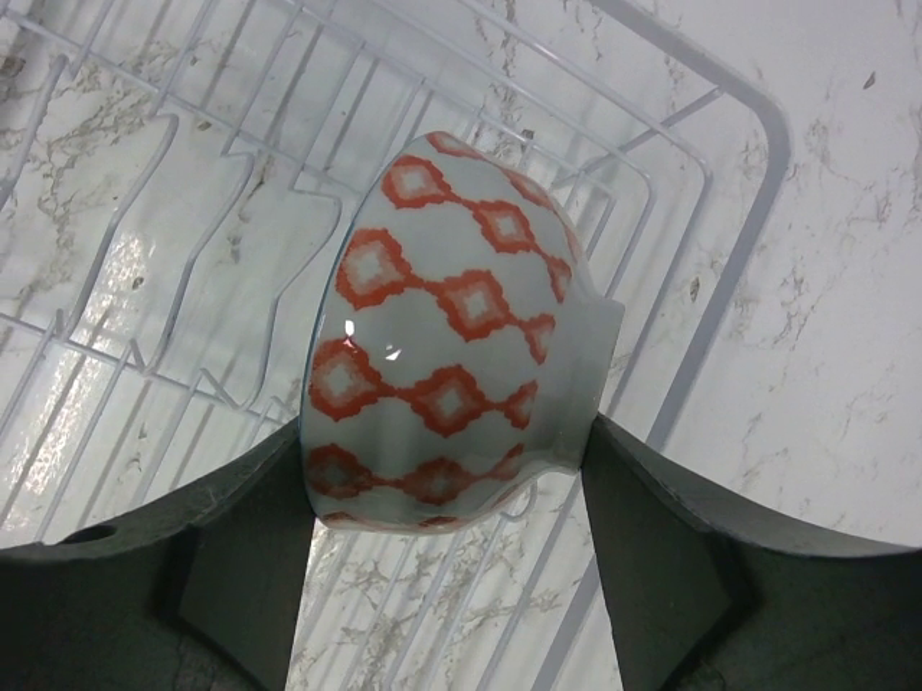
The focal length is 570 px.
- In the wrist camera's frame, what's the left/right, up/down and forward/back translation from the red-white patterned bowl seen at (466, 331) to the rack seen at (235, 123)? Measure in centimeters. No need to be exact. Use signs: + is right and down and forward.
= -10, -10, 14
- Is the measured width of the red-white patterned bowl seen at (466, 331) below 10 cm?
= Yes
